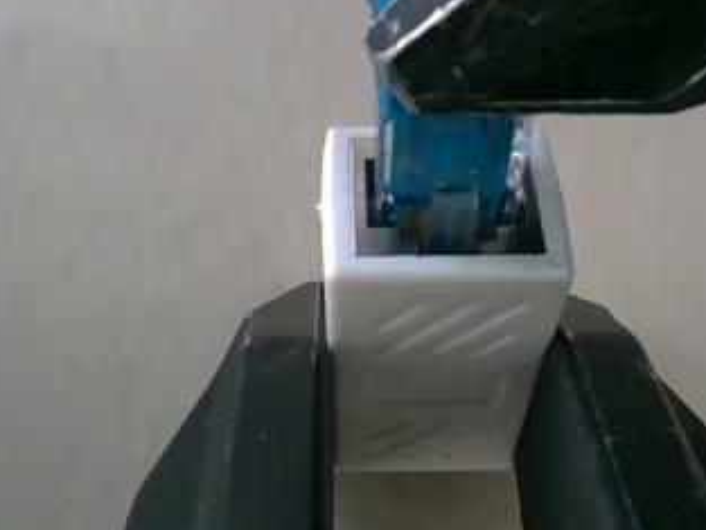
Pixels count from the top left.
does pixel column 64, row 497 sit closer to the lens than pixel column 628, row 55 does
No.
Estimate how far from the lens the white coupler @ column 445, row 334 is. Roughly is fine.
~8 cm.
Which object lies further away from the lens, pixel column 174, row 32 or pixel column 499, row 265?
Pixel column 174, row 32.
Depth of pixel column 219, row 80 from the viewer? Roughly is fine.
~12 cm.
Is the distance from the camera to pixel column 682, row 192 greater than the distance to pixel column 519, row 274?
Yes.
